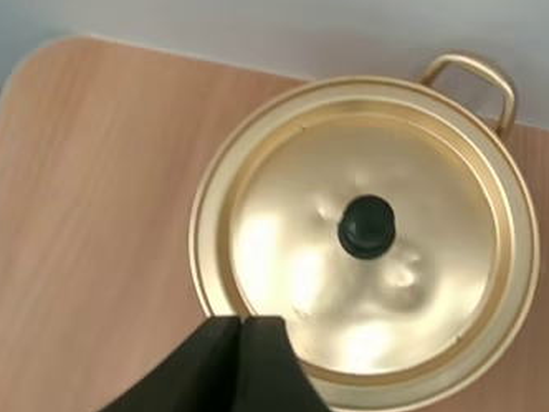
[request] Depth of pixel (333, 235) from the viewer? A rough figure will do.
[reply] 12 in, roughly.
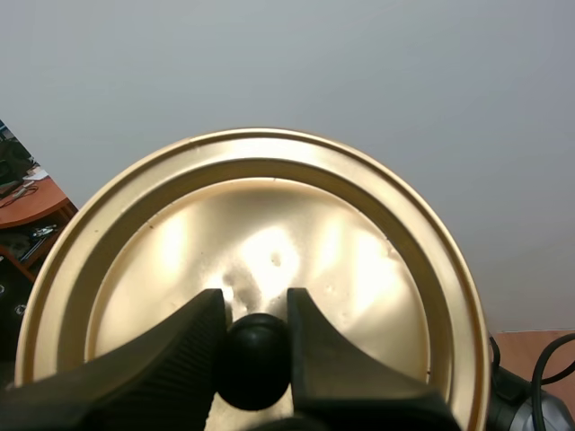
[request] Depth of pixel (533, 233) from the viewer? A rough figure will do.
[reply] 18 in, roughly.
